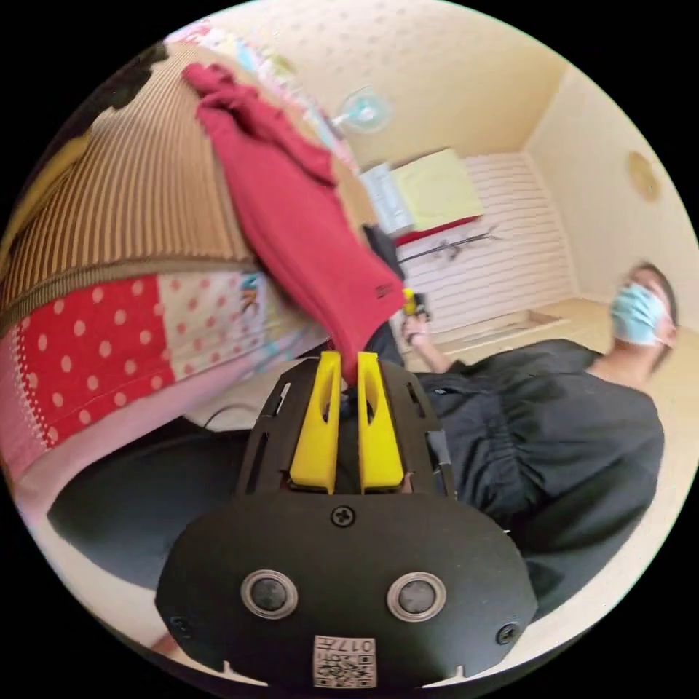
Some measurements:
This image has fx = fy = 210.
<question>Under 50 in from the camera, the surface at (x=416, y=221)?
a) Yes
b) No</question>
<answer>b)</answer>
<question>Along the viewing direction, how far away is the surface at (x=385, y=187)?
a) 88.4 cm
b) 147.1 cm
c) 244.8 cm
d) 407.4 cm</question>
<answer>c)</answer>
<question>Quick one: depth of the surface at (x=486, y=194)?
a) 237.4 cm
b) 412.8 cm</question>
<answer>a)</answer>
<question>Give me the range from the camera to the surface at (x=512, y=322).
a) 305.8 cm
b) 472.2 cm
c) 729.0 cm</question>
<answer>a)</answer>
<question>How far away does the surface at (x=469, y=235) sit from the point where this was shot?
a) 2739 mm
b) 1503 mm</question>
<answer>a)</answer>
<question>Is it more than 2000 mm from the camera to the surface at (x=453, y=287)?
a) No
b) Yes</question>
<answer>b)</answer>
